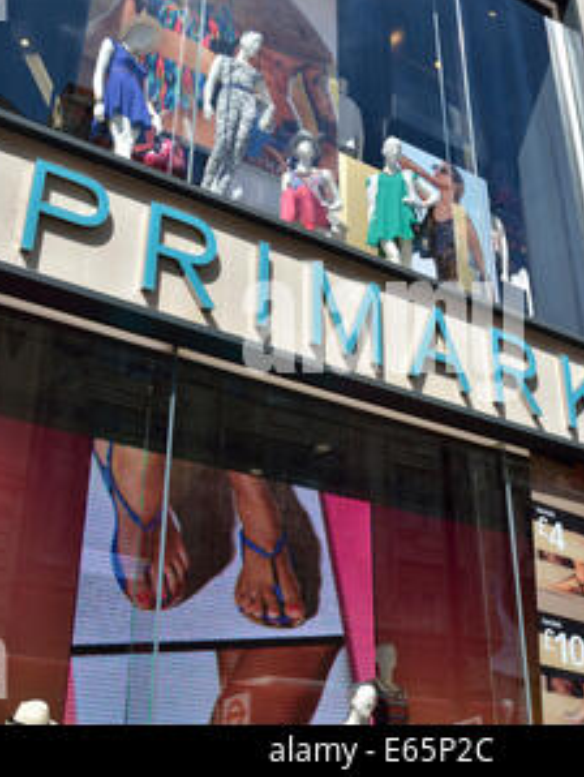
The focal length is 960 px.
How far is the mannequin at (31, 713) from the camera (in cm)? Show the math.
Edges: (5, 722), (57, 722)
Physical size ≈ 27.3 cm
Apparent size = 57 - 5 = 52 px
Depth = focal length × physical size / apparent size = 960 × 27.3 / 52 = 504.0 cm
